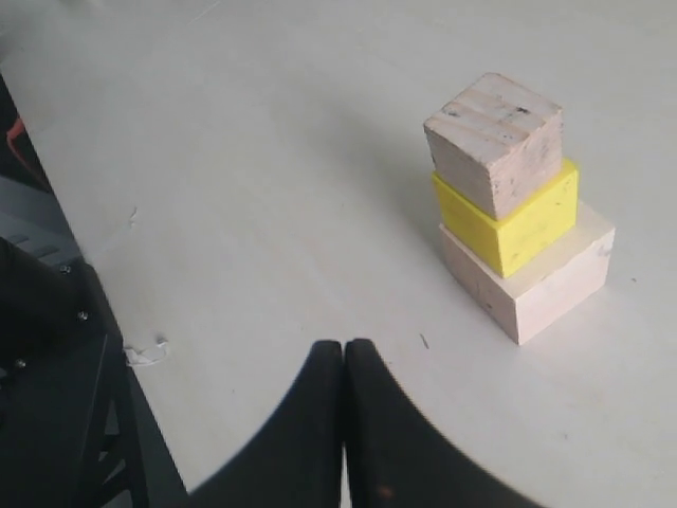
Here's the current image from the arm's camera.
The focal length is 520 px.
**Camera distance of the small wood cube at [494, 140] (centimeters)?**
26.7

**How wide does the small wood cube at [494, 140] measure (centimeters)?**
7.1

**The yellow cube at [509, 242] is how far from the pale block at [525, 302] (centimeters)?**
5.4

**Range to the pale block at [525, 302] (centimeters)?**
34.2

